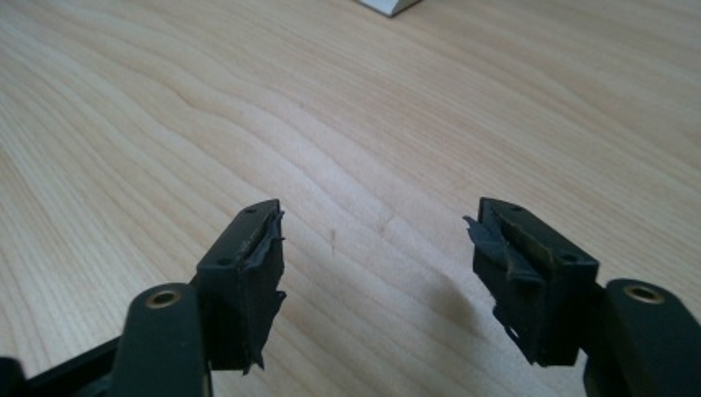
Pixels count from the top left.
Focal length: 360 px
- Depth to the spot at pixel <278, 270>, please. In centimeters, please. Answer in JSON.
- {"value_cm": 9}
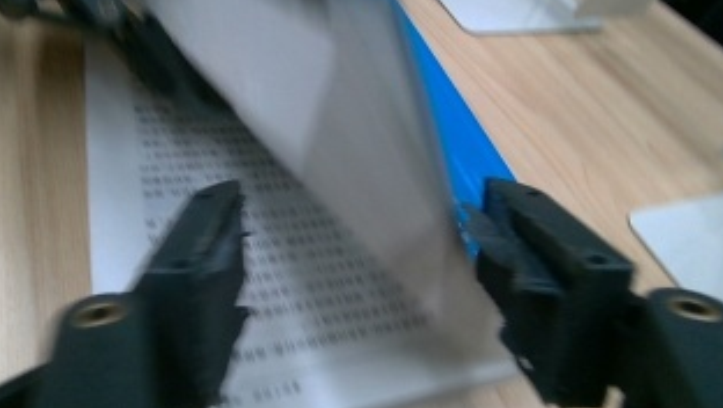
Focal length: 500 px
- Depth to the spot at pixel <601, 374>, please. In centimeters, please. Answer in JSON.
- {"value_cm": 8}
